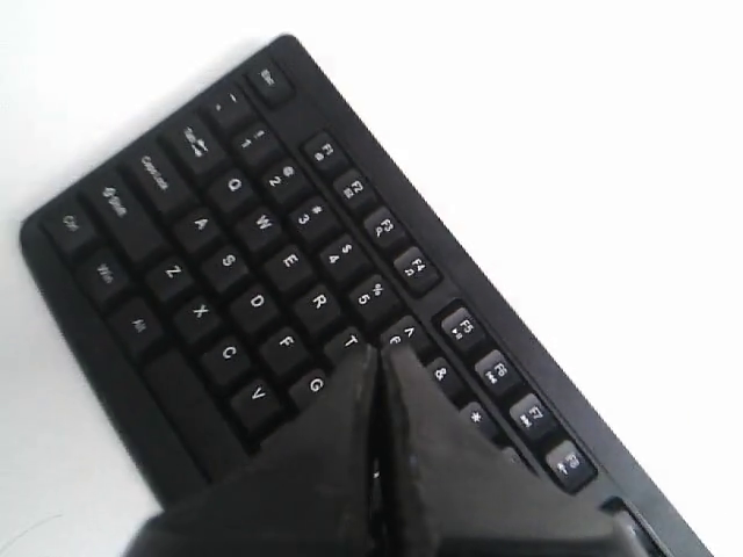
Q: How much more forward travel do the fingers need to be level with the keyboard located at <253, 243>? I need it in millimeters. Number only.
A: 107
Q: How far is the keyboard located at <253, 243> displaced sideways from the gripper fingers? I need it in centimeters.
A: left 4.5
